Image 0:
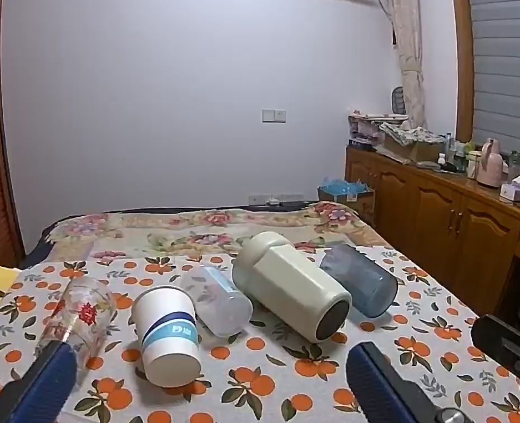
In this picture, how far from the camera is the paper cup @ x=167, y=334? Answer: Roughly 0.28m.
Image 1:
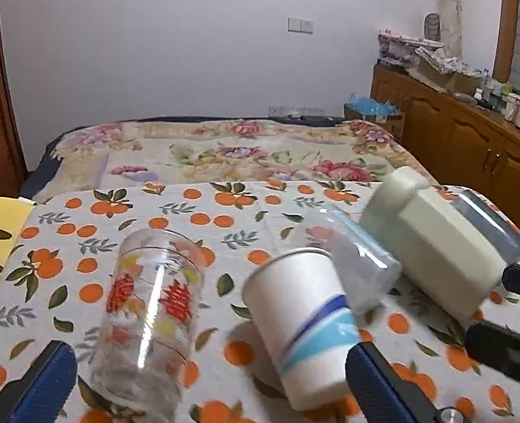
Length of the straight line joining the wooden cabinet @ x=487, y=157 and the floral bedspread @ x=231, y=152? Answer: That's roughly 1.24m.
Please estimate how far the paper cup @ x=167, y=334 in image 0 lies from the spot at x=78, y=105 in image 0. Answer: Straight line: 2.12m.
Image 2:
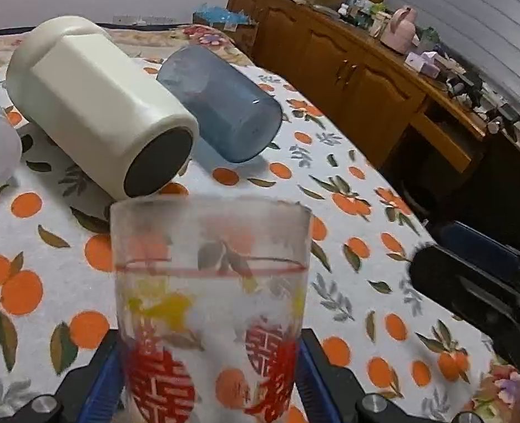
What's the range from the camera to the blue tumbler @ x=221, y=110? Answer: Depth: 0.25m.
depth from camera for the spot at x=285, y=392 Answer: Close to 0.09m.
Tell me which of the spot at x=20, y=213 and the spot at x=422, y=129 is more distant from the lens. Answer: My answer is the spot at x=422, y=129.
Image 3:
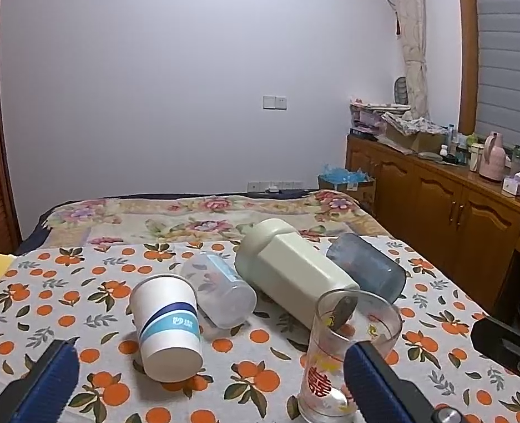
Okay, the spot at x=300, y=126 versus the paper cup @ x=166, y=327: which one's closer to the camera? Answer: the paper cup @ x=166, y=327
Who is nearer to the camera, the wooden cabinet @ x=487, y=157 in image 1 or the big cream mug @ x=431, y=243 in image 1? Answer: the big cream mug
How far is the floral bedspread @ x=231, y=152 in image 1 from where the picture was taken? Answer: 1.14m from the camera.
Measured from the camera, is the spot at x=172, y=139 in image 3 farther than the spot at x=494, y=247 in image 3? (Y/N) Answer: Y
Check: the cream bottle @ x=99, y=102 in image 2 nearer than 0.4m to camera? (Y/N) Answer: Y
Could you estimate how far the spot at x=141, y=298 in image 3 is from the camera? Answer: That's 0.30m.
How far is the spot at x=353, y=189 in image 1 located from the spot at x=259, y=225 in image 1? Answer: It's about 0.17m.
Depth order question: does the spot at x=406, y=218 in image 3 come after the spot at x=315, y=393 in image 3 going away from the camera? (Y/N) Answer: Y
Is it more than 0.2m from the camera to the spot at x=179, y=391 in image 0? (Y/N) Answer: Y
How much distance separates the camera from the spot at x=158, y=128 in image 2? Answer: That's 0.17m.
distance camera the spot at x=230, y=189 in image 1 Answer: Its depth is about 0.40m.
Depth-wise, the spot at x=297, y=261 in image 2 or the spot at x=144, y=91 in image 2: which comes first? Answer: the spot at x=297, y=261 in image 2
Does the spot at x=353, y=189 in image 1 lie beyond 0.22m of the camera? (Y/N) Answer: Y
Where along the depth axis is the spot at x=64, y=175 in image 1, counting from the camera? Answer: The depth is 0.88m.
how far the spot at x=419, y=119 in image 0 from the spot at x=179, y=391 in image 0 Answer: They're about 2.38m apart.
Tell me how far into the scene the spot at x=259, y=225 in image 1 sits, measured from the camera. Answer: 0.35m.
